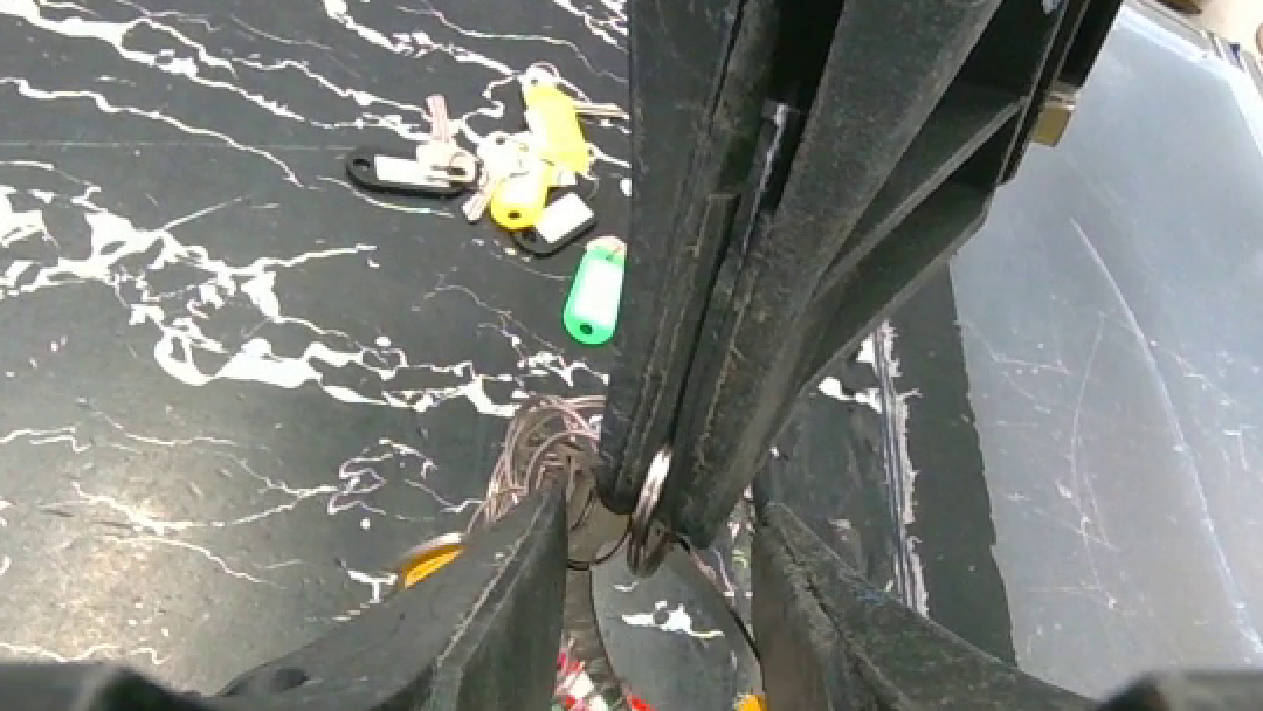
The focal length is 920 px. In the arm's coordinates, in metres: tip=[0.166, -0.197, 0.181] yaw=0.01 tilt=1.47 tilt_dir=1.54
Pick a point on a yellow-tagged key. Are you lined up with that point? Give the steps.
Yellow-tagged key: pixel (562, 143)
Going straight down, the gripper lands at: (649, 518)
Gap right in the picture ≈ 0.022 m (measured in the arm's xy plane; from this camera angle, the point appears left of the landing spot)
Gap up in the picture ≈ 0.265 m
Picture right, in the arm's axes = (cos(yaw), sin(yaw)) = (cos(0.01), sin(0.01)) = (1.000, 0.010)
Picture up, in the arm's axes = (-sin(yaw), cos(yaw)) = (-0.010, 1.000)
Move = gap right * picture right + gap up * picture up = 0.022 * (1.000, 0.010) + 0.265 * (-0.010, 1.000) = (0.019, 0.265) m
Target = tip + move = (0.166, -0.197) + (0.019, 0.265) = (0.185, 0.068) m
Distance to move = sqrt(0.019^2 + 0.265^2) = 0.266 m
Lined up (within 0.02 m)? 0.266 >= 0.02, so no
